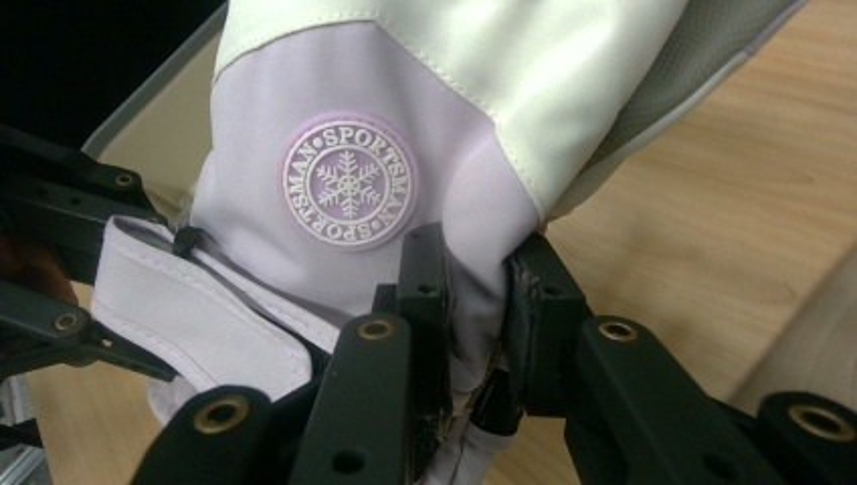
Across, is the round snowflake badge near [346, 182] bigger than 4 centimeters? Answer yes or no. No
How far does the camera sit from the round snowflake badge near [346, 182], in cm? No need to be exact. Leave out the unit. 9
How far is the lilac fabric near [475, 294] from me, looking through this camera, in cm? No need to be exact. Leave out the unit. 10
Can you estimate how far the lilac fabric near [475, 294] is from the round snowflake badge near [346, 182], in cm? No need to be exact. Leave out the unit. 4
